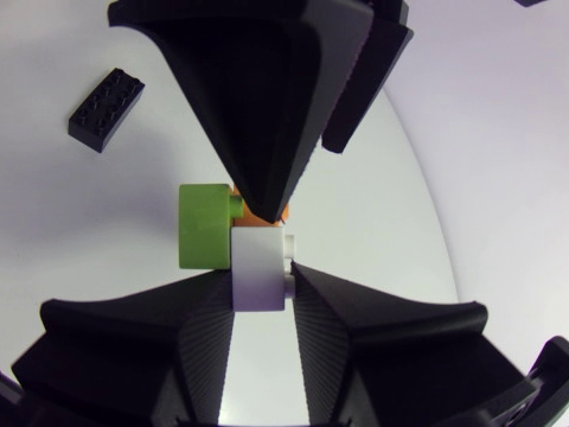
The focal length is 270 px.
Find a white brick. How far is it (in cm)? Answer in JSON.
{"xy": [257, 272], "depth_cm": 11.0}
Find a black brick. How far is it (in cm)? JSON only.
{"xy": [107, 109], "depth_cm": 15.6}
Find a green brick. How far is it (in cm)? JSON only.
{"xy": [202, 223], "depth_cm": 11.2}
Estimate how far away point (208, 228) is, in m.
0.112
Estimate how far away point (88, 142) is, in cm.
15.6
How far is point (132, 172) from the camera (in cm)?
17.7
